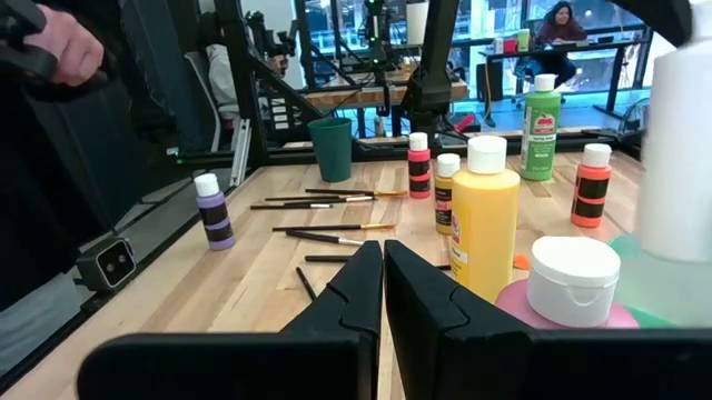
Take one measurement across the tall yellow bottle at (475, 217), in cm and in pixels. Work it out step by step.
Physical size ≈ 4.7 cm
Opposite edges: (452, 216), (516, 221)
Size in the image = √((516 − 452)² + (221 − 216)²) = 64 px
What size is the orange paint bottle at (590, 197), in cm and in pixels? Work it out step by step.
Physical size ≈ 10.3 cm
Opposite edges: (585, 227), (599, 145)
Size in the image = √((599 − 585)² + (227 − 145)²) = 83 px
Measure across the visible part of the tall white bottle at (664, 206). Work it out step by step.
Physical size ≈ 18.0 cm
Opposite edges: (664, 56), (664, 318)
Size in the image = 318 − 56 = 262 px
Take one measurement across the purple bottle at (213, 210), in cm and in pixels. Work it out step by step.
Physical size ≈ 10.2 cm
Opposite edges: (204, 175), (223, 249)
Size in the image = √((223 − 204)² + (249 − 175)²) = 76 px
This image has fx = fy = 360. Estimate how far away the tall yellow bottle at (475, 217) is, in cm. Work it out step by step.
Depth = focal length × physical size ÷ size in the image = 360 × 4.7 ÷ 64 = 26.4 cm
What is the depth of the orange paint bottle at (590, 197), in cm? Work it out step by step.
Depth = focal length × physical size ÷ size in the image = 360 × 10.3 ÷ 83 = 44.7 cm
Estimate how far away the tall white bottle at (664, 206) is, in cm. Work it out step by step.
Depth = focal length × physical size ÷ size in the image = 360 × 18.0 ÷ 262 = 24.7 cm
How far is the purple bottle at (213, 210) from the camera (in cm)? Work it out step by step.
Depth = focal length × physical size ÷ size in the image = 360 × 10.2 ÷ 76 = 48.3 cm
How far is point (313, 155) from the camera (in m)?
0.79
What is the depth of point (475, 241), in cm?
27.6
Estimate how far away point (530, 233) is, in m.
0.45
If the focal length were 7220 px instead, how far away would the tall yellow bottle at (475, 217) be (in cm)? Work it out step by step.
Depth = focal length × physical size ÷ size in the image = 7220 × 4.7 ÷ 64 = 530.2 cm
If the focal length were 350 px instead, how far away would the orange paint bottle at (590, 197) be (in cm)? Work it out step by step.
Depth = focal length × physical size ÷ size in the image = 350 × 10.3 ÷ 83 = 43.4 cm
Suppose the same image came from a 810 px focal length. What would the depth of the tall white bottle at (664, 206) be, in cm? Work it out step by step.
Depth = focal length × physical size ÷ size in the image = 810 × 18.0 ÷ 262 = 55.6 cm
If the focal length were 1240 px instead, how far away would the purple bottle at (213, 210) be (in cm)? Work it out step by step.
Depth = focal length × physical size ÷ size in the image = 1240 × 10.2 ÷ 76 = 166.4 cm
